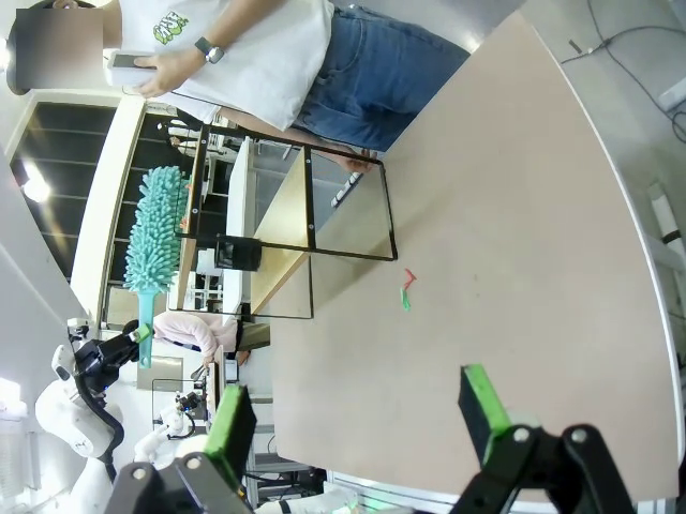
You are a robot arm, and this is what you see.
I want to know how far the spot at pixel (467, 206) is from the shelf at (311, 224). A rough figure will do.
About 24 centimetres.

Say the depth of the shelf at (311, 224). A rough figure will do.
About 59 centimetres.

What's the range from the camera to the spot at pixel (536, 214)? A rough figure will do.
About 39 centimetres.

State how much farther from the camera the spot at pixel (354, 322) is than the spot at pixel (456, 347). A rough figure will do.
About 27 centimetres.

What's the depth of the spot at pixel (467, 206) in this frame? A rough figure will do.
About 50 centimetres.

Work out how far the spot at pixel (623, 141) is from the camera's viewpoint. A rough figure will do.
About 98 centimetres.

Determine the distance from the spot at pixel (536, 214) to the spot at pixel (623, 141). A rough figure will do.
About 98 centimetres.

